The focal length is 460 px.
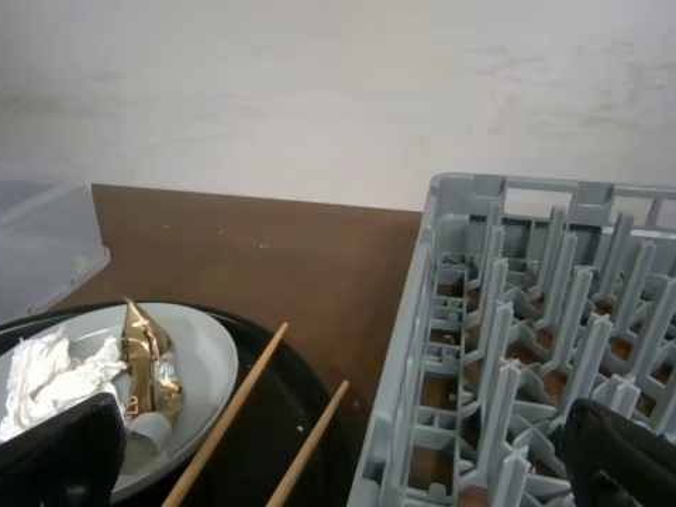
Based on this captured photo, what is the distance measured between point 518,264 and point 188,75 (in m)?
0.500

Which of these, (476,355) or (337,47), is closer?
(476,355)

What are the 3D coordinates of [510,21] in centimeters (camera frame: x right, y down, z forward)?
(19.5, -26.1, 51.2)

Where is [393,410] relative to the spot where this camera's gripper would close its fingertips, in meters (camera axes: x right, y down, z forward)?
(0.024, 0.033, 0.101)

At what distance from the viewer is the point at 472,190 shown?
46.5 cm

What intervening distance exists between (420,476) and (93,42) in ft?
2.282

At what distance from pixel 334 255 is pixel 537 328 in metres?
0.235

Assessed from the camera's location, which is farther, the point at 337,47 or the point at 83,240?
the point at 337,47

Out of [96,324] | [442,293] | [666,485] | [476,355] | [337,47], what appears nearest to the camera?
[666,485]

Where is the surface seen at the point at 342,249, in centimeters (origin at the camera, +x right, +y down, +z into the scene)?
(0.6, -0.4, 54.5)

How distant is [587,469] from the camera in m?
0.085

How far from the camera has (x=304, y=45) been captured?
578 mm

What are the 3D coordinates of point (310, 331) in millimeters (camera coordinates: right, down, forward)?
(-25, 70, 410)

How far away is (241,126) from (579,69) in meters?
0.434

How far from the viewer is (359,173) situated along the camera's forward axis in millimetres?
640

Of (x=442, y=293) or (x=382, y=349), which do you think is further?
(x=442, y=293)

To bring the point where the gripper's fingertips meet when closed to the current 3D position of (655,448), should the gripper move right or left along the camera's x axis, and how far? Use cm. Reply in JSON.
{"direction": "right", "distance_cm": 5.0}

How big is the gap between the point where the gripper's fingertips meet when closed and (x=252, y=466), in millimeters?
219

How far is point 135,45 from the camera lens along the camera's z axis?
63.0 cm

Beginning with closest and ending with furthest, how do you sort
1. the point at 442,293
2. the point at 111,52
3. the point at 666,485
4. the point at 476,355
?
1. the point at 666,485
2. the point at 476,355
3. the point at 442,293
4. the point at 111,52

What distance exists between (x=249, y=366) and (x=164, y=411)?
79mm

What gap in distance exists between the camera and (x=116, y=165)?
2.405 ft

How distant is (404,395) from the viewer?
0.224 meters

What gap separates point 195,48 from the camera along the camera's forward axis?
0.613 m

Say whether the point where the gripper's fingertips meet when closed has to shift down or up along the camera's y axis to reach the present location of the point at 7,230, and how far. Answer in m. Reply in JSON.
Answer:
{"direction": "up", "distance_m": 0.054}

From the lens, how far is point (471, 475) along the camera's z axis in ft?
0.845

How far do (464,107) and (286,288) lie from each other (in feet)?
1.036
